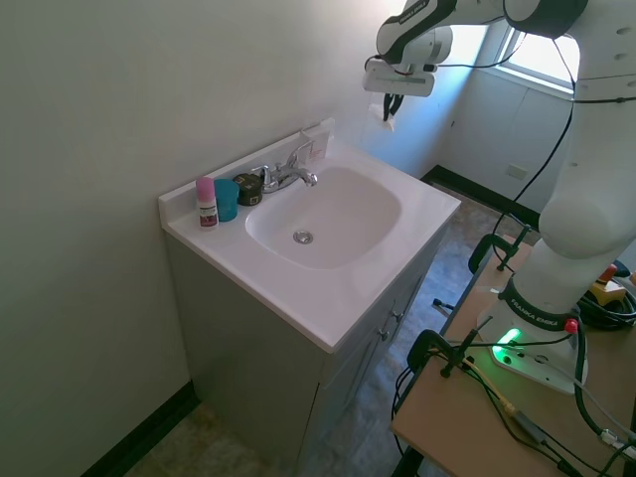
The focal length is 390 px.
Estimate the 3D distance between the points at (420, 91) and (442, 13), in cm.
37.2
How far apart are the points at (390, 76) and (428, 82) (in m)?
0.113
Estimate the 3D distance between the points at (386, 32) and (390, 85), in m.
0.218
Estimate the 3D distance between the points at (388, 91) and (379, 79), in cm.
4.9
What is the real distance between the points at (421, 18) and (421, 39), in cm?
10.2
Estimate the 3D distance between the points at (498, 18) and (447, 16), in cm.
9.0
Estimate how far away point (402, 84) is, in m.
1.089
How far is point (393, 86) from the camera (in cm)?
109.1
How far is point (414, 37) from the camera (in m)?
0.822
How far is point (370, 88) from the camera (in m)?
1.092
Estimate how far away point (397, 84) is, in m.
1.087
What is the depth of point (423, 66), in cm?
103.4
